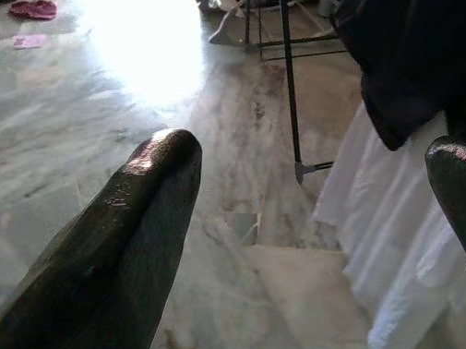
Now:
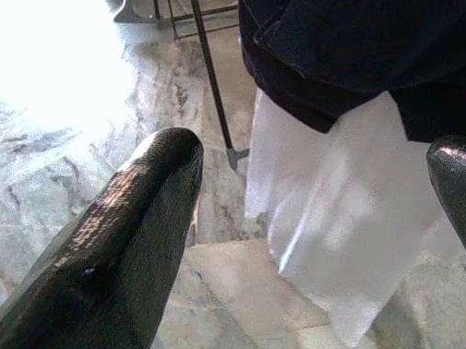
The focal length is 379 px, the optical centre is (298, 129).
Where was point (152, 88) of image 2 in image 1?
[234, 102]
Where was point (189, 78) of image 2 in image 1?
[268, 96]
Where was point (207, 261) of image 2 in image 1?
[264, 261]
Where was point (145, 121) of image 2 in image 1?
[225, 129]
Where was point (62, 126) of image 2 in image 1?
[155, 126]
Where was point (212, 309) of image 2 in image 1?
[264, 306]
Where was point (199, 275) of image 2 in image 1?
[256, 273]
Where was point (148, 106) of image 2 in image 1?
[228, 117]
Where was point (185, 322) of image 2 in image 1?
[239, 312]
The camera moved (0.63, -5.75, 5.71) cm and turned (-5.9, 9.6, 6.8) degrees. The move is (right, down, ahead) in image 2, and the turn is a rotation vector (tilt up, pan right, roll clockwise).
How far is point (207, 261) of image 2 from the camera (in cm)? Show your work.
Match in image 1: (264, 261)
Lens distortion: small
Without the rotation = (264, 261) rotated by (5.9, -9.6, -6.8) degrees = (214, 228)
Parallax in y = 228 - 261 = -33 px
Pixels from centre = 228 - 129 = 99 px
Depth = (focal length * move down - pixels from centre * move ahead) / parallax = (379 * (-5.75) - 99 * 5.71) / (-33) = (-2179.25 - 565.29) / (-33) = -2744.54 / (-33) = 83.2 cm
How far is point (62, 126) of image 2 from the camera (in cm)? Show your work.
Match in image 1: (155, 126)
Lens distortion: small
Without the rotation = (155, 126) rotated by (5.9, -9.6, -6.8) degrees = (74, 107)
Parallax in y = 107 - 126 = -19 px
Pixels from centre = 107 - 129 = -22 px
Depth = (focal length * move down - pixels from centre * move ahead) / parallax = (379 * (-5.75) - (-22) * 5.71) / (-19) = (-2179.25 - (-125.62)) / (-19) = -2053.63 / (-19) = 108.1 cm
